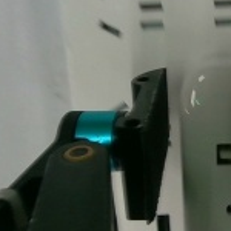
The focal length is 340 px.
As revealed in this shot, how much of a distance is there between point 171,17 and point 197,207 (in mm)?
63

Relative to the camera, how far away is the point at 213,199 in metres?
0.084

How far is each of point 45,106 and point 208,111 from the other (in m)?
0.093

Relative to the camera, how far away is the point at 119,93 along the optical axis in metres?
0.121

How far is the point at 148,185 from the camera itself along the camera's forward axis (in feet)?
0.258

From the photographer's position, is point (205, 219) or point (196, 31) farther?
point (196, 31)

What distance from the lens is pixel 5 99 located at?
0.529 feet

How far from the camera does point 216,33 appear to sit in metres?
0.109

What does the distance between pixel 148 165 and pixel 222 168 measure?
0.065ft

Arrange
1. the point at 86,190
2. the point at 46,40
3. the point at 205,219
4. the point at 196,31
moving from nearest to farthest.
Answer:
1. the point at 86,190
2. the point at 205,219
3. the point at 196,31
4. the point at 46,40

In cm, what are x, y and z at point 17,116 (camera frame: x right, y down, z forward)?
(-4.1, 0.0, 16.2)

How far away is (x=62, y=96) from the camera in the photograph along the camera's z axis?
0.511 feet

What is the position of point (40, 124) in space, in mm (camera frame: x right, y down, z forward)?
(-31, 3, 161)

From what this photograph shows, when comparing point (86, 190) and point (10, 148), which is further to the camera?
point (10, 148)

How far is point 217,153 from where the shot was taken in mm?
82

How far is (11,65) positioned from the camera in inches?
6.19

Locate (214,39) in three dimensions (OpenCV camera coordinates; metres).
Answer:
(0.034, -0.026, 0.110)

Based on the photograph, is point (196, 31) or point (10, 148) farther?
point (10, 148)

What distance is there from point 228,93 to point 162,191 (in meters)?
0.057

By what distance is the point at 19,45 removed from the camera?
154 mm

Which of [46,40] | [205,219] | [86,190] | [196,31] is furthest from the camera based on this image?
[46,40]

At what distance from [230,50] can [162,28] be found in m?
0.024
